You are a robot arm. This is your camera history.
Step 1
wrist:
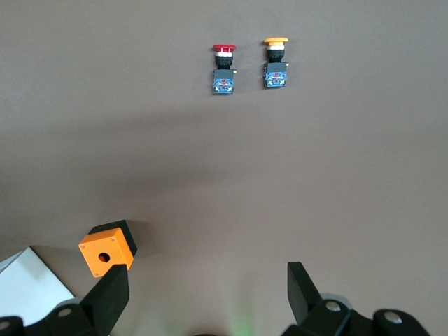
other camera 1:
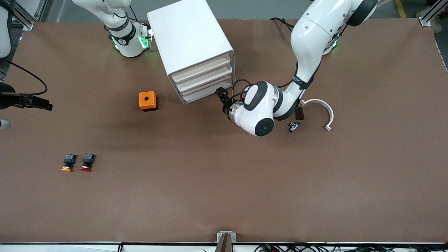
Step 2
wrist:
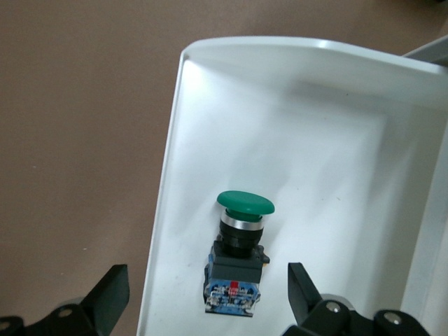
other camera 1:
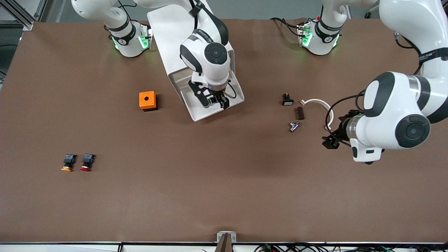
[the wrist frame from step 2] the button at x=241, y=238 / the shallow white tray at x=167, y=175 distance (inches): 2.6
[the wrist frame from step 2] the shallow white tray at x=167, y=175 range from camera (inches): 7.6
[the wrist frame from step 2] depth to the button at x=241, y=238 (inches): 6.8
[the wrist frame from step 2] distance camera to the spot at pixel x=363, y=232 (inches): 8.3
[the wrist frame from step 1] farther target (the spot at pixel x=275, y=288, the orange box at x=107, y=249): spot at pixel x=275, y=288
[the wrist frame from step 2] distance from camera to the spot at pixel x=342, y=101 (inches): 7.8
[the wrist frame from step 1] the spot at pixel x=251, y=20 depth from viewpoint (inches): 17.4
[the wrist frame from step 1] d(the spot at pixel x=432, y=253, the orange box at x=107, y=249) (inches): 27.4
